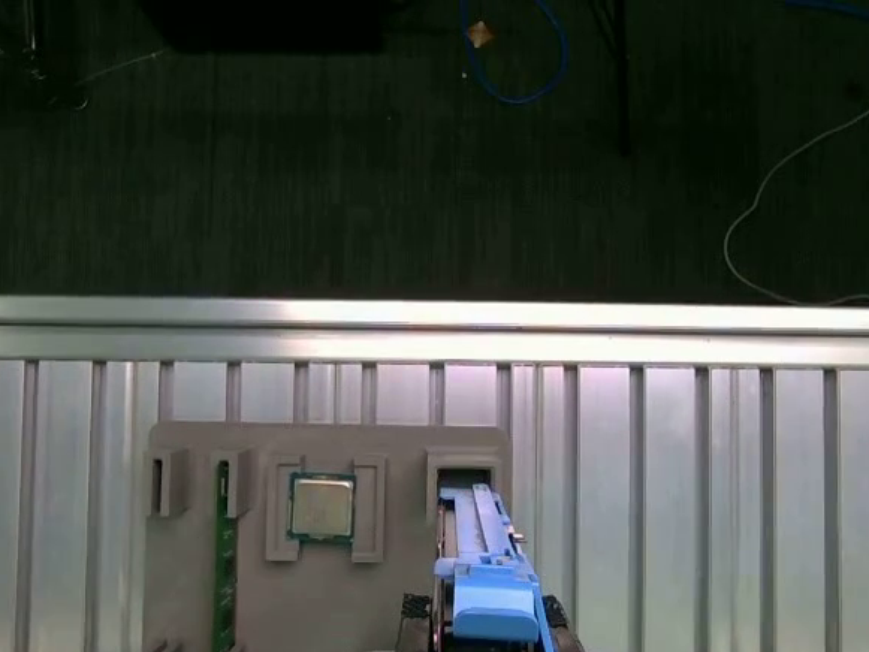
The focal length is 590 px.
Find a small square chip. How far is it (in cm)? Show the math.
Pixel: (322, 497)
Endpoints: (319, 541), (322, 475)
Size in pixels = √((322 − 319)² + (541 − 475)²) = 66 px
Real size ≈ 3.6 cm
Distance = focal length × real size ÷ size in pixels = 590 × 3.6 ÷ 66 = 32.2 cm
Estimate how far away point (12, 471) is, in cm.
33.9
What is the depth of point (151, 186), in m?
1.16
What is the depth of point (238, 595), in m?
0.33
